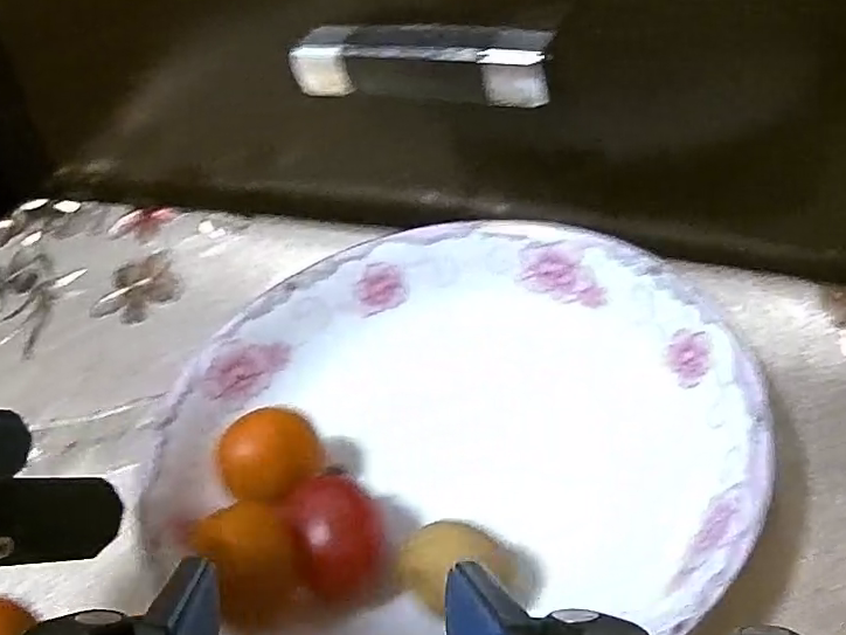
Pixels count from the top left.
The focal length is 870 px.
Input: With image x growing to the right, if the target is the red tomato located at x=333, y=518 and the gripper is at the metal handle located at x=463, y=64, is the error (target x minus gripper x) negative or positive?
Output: Negative
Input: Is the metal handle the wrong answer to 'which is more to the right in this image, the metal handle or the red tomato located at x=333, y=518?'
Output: No
